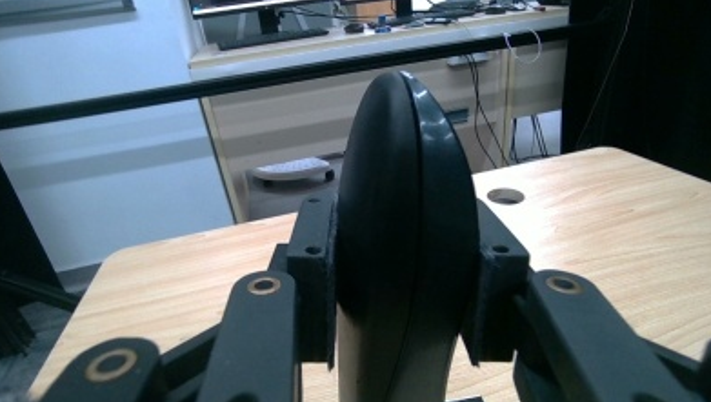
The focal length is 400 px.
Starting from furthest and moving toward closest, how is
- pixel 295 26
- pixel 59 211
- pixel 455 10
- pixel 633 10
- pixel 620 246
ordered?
pixel 295 26 > pixel 455 10 > pixel 59 211 > pixel 633 10 > pixel 620 246

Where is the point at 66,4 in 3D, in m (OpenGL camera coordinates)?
(-0.832, 0.565, -1.109)

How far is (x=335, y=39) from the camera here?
57.21 inches

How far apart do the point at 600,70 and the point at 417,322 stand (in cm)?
153.5

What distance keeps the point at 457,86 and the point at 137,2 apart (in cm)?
114.1

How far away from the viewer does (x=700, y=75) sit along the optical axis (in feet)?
3.94

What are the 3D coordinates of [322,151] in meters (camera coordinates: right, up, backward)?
(-0.136, 0.203, -1.630)

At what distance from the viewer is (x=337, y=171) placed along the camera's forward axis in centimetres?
213.7

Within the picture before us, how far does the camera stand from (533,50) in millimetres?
1264

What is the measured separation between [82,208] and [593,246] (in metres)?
1.53

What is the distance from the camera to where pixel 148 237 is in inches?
57.78

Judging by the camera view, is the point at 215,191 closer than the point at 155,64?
No

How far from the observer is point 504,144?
1.73m

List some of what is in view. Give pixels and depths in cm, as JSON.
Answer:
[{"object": "horizontal black bar", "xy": [237, 82], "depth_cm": 107.3}]

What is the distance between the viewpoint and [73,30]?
1.14m

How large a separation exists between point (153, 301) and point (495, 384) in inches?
14.00

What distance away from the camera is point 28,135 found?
1218 mm

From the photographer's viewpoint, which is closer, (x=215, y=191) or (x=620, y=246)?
(x=620, y=246)
